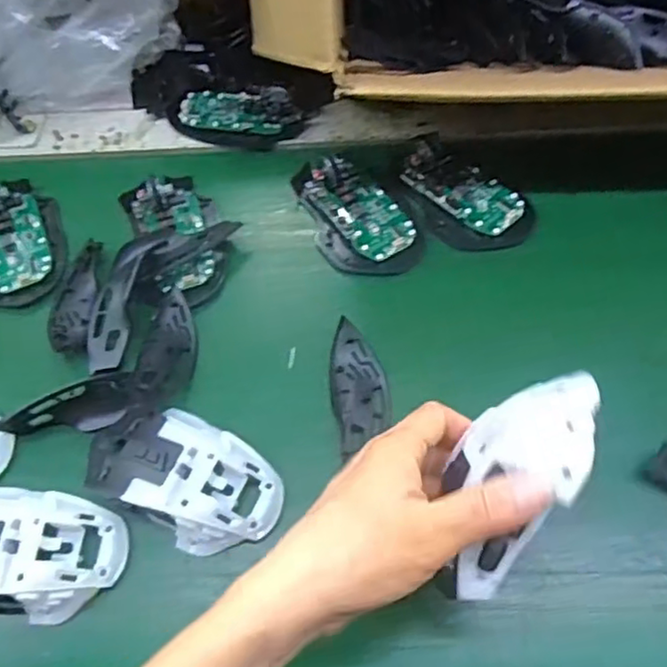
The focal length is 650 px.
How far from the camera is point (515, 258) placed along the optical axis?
0.458m

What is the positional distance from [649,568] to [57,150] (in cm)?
52.0

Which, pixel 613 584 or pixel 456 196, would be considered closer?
pixel 613 584

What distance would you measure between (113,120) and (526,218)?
0.349m

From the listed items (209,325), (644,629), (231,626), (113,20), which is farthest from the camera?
(113,20)

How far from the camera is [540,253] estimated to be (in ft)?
1.499

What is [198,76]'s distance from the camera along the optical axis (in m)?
0.547

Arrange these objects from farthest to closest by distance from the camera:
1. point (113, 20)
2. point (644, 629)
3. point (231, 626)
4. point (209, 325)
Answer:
point (113, 20), point (209, 325), point (644, 629), point (231, 626)

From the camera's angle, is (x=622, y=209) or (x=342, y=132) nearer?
(x=622, y=209)

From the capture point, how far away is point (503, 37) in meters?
0.434

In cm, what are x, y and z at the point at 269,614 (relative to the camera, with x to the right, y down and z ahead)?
(-2.5, 10.8, 24.9)

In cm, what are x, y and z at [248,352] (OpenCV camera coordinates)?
(-5.6, 1.3, 42.8)

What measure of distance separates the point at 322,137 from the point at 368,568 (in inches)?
14.49

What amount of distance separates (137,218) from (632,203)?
35.9 cm

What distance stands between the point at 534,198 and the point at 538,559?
25.3 cm

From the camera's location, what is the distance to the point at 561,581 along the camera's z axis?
346 mm

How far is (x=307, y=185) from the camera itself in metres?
0.487

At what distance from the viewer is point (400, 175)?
1.606ft

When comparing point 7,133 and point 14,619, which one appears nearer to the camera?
point 14,619

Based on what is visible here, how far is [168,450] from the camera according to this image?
1.182 feet

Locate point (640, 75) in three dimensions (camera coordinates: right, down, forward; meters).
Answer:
(0.195, -0.164, 0.413)

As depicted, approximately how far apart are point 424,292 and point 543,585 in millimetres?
201

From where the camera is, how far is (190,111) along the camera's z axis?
1.770ft
